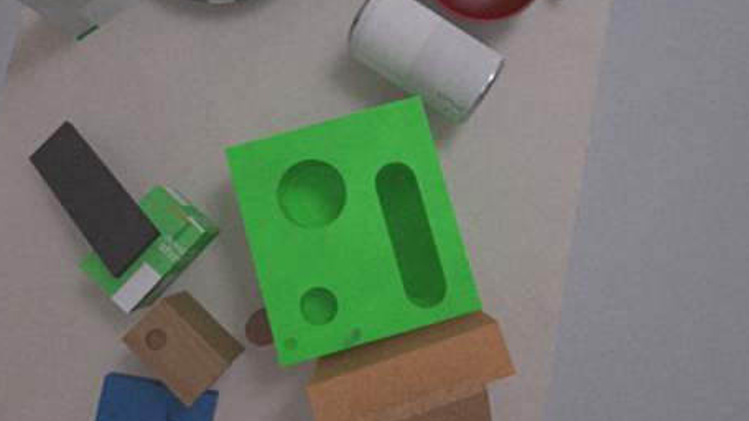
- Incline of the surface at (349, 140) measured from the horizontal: 0 deg
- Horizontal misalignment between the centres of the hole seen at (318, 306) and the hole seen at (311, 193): 8 centimeters
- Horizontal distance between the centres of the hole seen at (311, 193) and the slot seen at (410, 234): 8 centimeters
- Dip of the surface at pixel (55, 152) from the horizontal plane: 21 deg
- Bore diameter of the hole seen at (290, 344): 1 centimeter
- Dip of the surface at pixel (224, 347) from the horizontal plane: 89 deg
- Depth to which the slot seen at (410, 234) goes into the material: 6 centimeters
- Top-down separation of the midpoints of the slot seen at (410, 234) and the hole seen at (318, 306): 9 centimeters
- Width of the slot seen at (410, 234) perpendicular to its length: 3 centimeters
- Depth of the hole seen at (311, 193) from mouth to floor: 4 centimeters
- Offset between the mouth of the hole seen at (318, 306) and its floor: 2 centimeters
